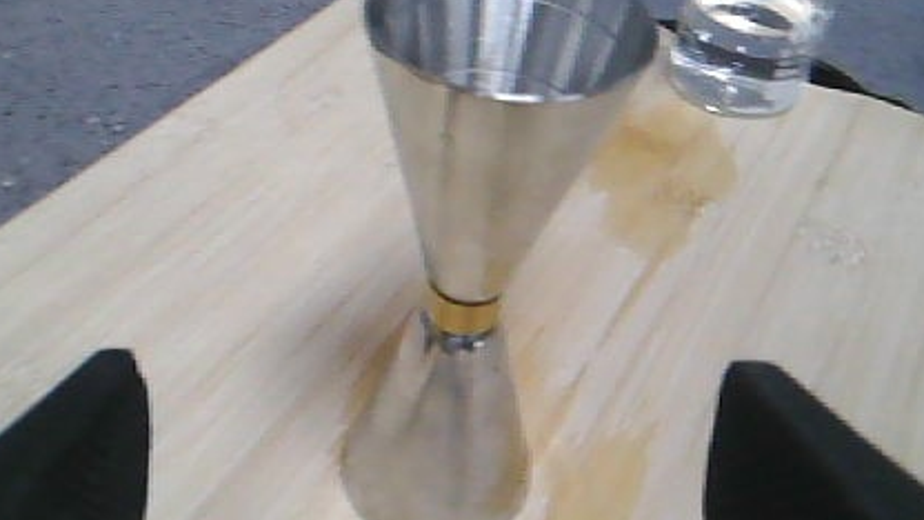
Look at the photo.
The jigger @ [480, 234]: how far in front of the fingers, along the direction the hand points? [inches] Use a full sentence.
The along-axis distance from the fingertips to the jigger @ [480, 234] works out to 2.6 inches.
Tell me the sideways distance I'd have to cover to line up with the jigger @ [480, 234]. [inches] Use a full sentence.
Relative to the jaws, the side-to-side position of the jigger @ [480, 234] is 0.3 inches to the right.
